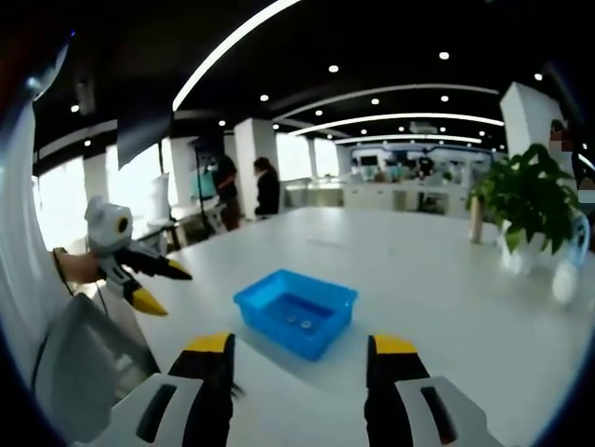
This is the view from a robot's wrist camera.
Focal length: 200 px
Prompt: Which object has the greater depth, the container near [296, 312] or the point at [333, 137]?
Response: The point at [333, 137].

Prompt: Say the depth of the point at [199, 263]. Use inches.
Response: Maybe 23.5 inches.

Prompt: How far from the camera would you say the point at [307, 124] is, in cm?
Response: The point at [307, 124] sits about 434.2 centimetres away.

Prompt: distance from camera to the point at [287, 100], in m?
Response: Roughly 2.960 metres.

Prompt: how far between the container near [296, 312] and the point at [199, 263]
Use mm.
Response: About 423 millimetres, straight-line.

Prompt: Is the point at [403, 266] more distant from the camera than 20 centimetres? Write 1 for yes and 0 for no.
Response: 1

